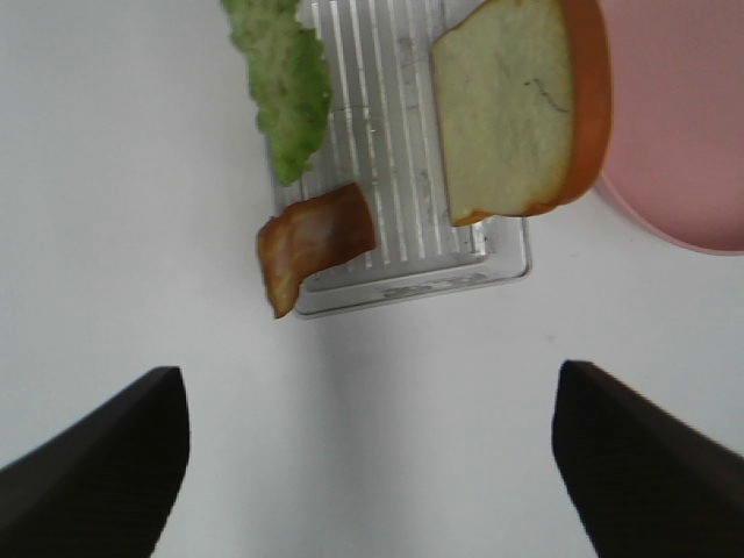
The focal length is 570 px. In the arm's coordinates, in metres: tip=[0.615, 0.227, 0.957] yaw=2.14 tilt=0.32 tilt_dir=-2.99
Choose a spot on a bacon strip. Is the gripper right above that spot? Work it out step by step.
Bacon strip: pixel (323, 231)
Going straight down, the gripper lands at: (312, 278)
Offset right in the picture: about 0.006 m
Offset up in the picture: about 0.028 m
Picture right, in the arm's axes = (cos(yaw), sin(yaw)) = (cos(2.14), sin(2.14)) = (-0.539, 0.842)
Picture up, in the arm's axes = (-sin(yaw), cos(yaw)) = (-0.842, -0.539)
Move = offset right * picture right + offset up * picture up = 0.006 * (-0.539, 0.842) + 0.028 * (-0.842, -0.539) = (-0.027, -0.010) m
New position = tip + move = (0.615, 0.227) + (-0.027, -0.010) = (0.588, 0.217) m
Length of the move = sqrt((-0.027)^2 + (-0.010)^2) = 0.029 m
Lined up (within 0.02 m)? 0.029 >= 0.02, so no
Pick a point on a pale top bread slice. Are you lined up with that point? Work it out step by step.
Pale top bread slice: pixel (523, 86)
Going straight down, the gripper lands at: (312, 278)
Offset right in the picture: about 0.087 m
Offset up in the picture: about 0.097 m
Picture right, in the arm's axes = (cos(yaw), sin(yaw)) = (cos(2.14), sin(2.14)) = (-0.539, 0.842)
Picture up, in the arm's axes = (-sin(yaw), cos(yaw)) = (-0.842, -0.539)
Move = offset right * picture right + offset up * picture up = 0.087 * (-0.539, 0.842) + 0.097 * (-0.842, -0.539) = (-0.129, 0.021) m
New position = tip + move = (0.615, 0.227) + (-0.129, 0.021) = (0.486, 0.248) m
Length of the move = sqrt((-0.129)^2 + 0.021^2) = 0.131 m
Lined up (within 0.02 m)? 0.131 >= 0.02, so no
